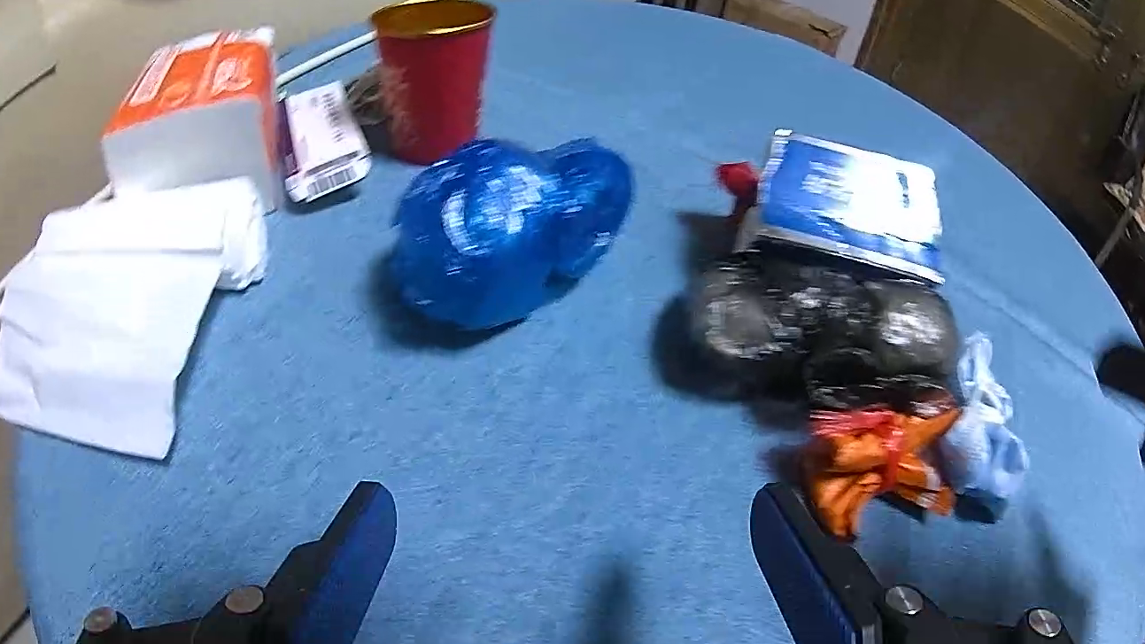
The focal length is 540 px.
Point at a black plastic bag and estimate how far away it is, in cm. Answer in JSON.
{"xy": [810, 323], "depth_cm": 18.3}
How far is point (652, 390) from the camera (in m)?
0.203
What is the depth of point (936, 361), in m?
0.175
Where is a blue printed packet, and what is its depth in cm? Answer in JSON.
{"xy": [846, 204], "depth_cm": 20.1}
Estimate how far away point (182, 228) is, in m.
0.187
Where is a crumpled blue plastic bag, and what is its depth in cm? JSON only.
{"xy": [509, 244], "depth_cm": 17.7}
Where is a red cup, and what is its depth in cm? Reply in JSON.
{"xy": [434, 80], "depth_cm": 24.1}
